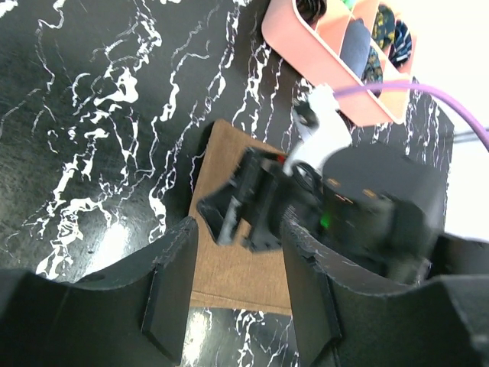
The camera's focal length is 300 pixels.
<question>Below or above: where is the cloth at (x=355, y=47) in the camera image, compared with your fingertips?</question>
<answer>above</answer>
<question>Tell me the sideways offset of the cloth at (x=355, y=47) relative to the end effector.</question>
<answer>right by 6.9 in</answer>
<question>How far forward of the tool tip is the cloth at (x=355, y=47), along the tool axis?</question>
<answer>about 15.6 in</answer>
